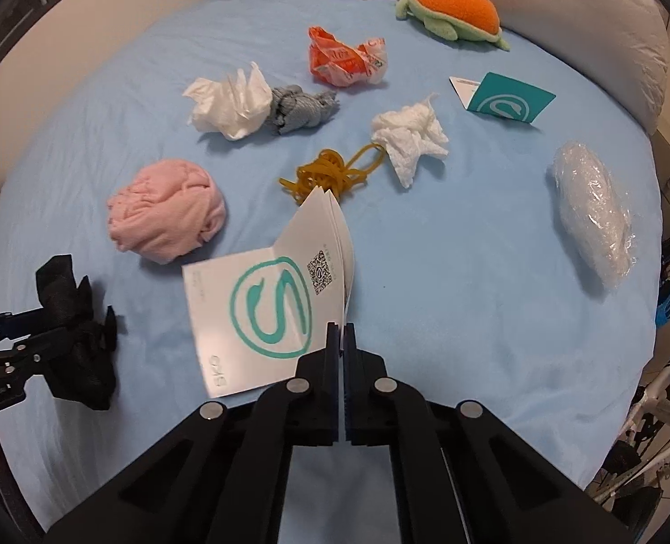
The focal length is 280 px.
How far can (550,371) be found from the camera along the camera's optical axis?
138 millimetres

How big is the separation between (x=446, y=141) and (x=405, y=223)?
3.16 inches

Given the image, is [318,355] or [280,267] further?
[280,267]

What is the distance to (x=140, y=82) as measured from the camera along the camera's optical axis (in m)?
0.334

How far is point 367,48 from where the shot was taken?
199mm

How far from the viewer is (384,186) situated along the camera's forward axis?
0.646ft

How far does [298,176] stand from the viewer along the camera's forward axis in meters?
0.185

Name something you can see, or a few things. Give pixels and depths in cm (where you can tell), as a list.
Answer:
- crumpled pink cloth (168, 216): 15.0 cm
- grey cloth ball (298, 107): 20.0 cm
- white pillow (608, 28)
- small teal card (509, 97): 19.2 cm
- crumpled white tissue (410, 140): 17.8 cm
- plush turtle (451, 13)

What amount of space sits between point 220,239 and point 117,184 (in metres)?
0.186

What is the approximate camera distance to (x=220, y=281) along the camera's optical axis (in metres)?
0.173

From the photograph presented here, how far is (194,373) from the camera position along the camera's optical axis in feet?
0.522

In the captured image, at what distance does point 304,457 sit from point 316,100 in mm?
271

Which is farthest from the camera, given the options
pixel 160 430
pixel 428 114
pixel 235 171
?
pixel 235 171

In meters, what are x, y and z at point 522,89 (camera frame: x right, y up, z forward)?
(0.182, 0.174, 0.175)

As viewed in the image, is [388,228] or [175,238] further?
[388,228]

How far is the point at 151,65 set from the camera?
1.204ft

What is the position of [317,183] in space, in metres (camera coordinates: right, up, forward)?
(-0.012, 0.061, 0.182)

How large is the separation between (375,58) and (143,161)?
0.269 metres
